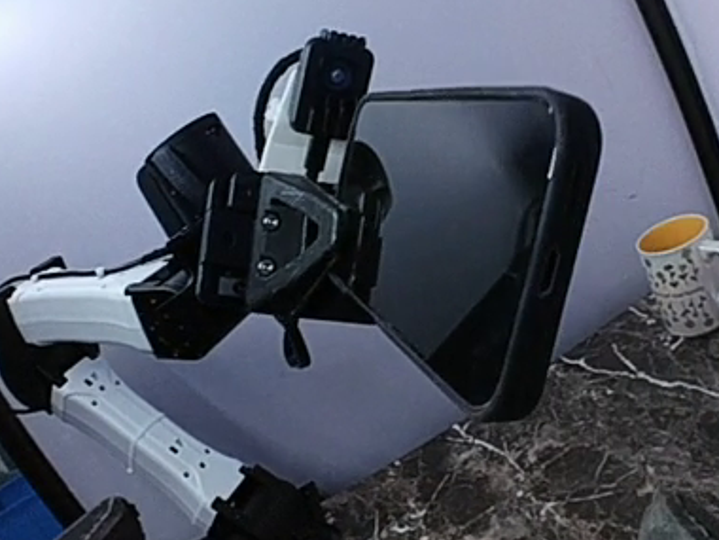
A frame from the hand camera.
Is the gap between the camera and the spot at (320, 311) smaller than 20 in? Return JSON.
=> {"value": true}
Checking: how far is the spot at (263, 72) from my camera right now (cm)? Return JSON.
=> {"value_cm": 71.9}
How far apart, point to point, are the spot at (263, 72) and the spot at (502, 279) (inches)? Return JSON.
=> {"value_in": 25.3}
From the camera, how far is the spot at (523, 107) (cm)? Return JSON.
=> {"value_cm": 13.6}
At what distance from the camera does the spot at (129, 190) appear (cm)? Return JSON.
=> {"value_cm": 70.8}
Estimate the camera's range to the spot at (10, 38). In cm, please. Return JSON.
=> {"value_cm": 64.4}
